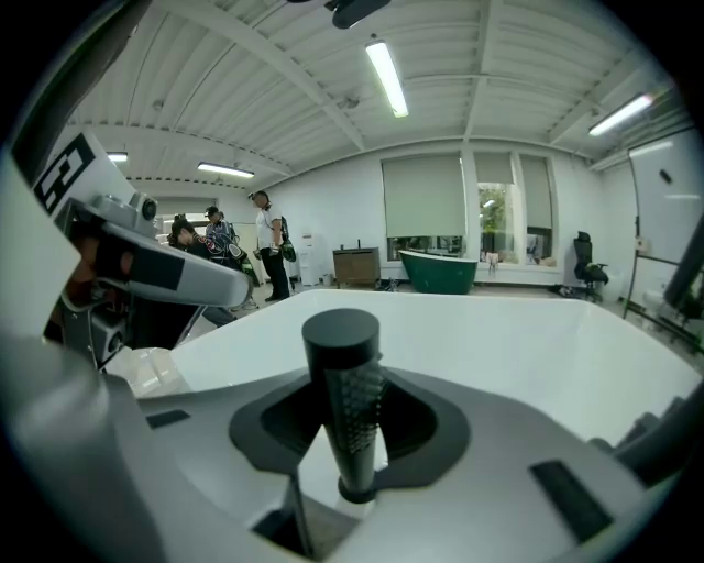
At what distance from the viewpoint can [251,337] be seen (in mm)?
514

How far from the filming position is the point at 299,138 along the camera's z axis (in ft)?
7.636

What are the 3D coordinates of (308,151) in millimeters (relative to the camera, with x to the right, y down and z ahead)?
(-913, -2722, 2810)

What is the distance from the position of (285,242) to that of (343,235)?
1335mm

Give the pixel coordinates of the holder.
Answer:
[354,490]

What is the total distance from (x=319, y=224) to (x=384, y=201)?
1.529 metres

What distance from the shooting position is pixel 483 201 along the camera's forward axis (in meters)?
2.457

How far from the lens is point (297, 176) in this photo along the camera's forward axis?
354.0cm

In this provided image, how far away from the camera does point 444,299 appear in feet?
2.111

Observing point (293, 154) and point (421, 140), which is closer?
point (421, 140)

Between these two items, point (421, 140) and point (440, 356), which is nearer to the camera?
point (440, 356)

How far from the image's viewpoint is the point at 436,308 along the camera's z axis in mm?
656

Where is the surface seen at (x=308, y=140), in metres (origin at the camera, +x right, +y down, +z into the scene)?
(-0.817, -2.638, 2.431)

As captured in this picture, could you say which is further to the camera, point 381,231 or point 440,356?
point 381,231

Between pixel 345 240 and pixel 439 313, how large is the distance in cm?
310.9

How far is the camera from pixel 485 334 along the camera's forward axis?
56.0cm

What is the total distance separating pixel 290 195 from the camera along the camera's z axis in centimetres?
372.3

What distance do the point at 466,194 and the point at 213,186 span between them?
5862 millimetres
